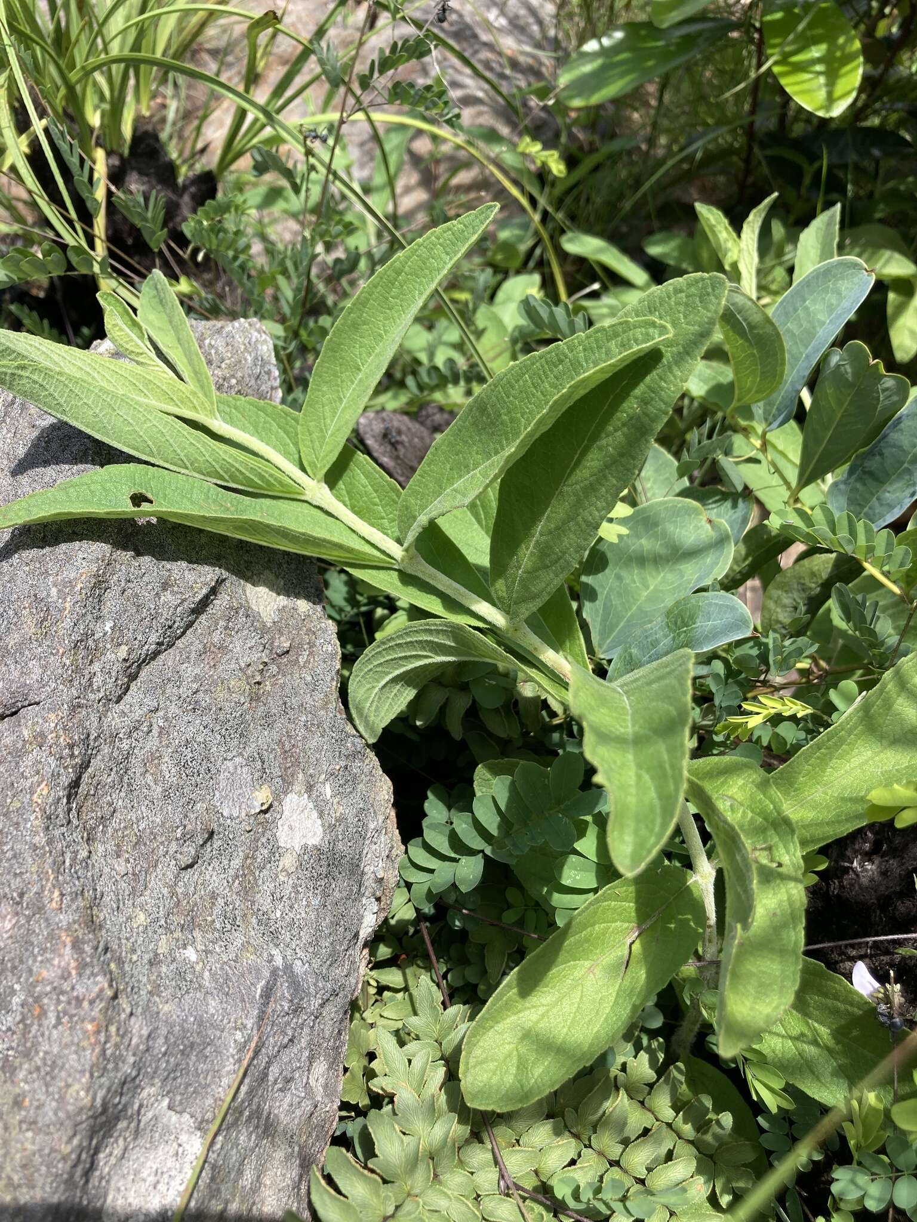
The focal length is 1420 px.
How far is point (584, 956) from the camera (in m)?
0.37
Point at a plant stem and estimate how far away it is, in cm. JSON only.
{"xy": [394, 548], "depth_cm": 41.3}
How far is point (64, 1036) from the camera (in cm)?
33.2
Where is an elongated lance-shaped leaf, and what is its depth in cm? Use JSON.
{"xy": [594, 451], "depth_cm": 37.1}
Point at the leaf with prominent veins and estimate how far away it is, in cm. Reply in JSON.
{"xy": [516, 416], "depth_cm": 37.7}
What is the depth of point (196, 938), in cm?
36.6
